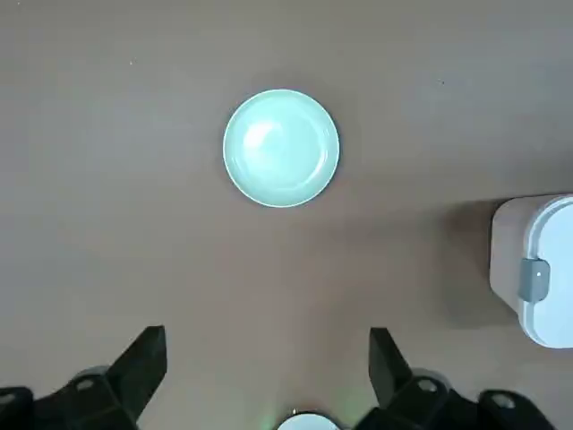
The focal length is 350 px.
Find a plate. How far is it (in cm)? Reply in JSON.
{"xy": [281, 147], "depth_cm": 61.4}
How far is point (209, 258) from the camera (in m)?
0.663
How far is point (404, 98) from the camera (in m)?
0.604
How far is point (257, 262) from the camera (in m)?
0.664
